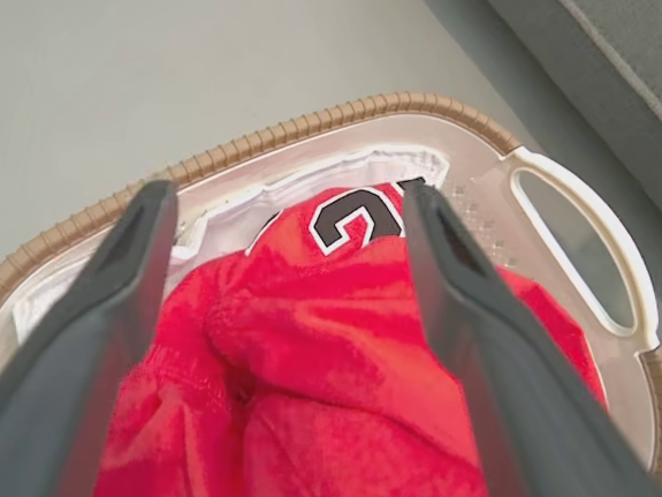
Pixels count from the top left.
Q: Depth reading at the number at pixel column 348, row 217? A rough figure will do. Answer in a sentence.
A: The estimated depth of the number at pixel column 348, row 217 from the camera is 268 millimeters.
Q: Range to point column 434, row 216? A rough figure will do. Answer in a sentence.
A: The z-distance from the camera to point column 434, row 216 is 95 millimeters.
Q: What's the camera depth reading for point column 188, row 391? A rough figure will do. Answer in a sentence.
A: Measured from the camera, point column 188, row 391 is 227 millimeters away.
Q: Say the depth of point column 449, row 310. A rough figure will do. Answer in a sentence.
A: The camera sees point column 449, row 310 at a depth of 84 millimeters.
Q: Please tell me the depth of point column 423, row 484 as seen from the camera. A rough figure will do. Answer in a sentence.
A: Point column 423, row 484 lies at roughly 195 millimeters from the camera.
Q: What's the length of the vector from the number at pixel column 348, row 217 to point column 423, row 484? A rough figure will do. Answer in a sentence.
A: Going straight from the number at pixel column 348, row 217 to point column 423, row 484 covers 118 millimeters.
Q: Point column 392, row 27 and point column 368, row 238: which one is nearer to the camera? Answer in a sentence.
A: Between point column 392, row 27 and point column 368, row 238, the one closer to the camera is point column 368, row 238.
